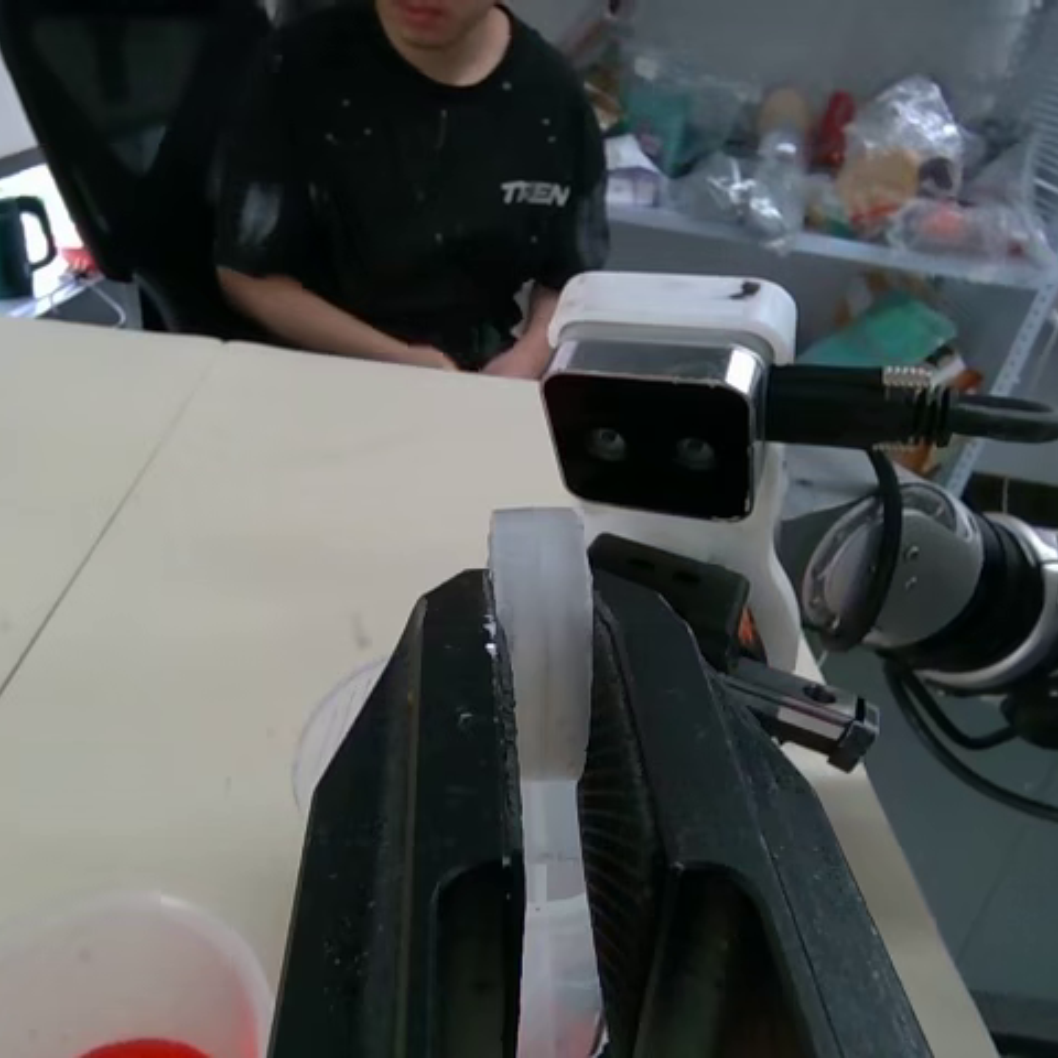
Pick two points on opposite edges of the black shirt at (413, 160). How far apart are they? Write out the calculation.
Real size ≈ 44.8 cm
Opposite edges: (245, 90), (607, 241)
Size in pixels = √((607 - 245)² + (241 - 90)²) = 392 px
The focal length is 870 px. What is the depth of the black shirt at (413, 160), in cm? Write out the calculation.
Depth = focal length · real size / size in pixels = 870 · 44.8 / 392 = 99.4 cm
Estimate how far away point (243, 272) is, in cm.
100.2
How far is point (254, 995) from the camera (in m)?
0.204
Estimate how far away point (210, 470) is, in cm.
53.3
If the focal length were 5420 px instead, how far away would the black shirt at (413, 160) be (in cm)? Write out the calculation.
Depth = focal length · real size / size in pixels = 5420 · 44.8 / 392 = 619.4 cm
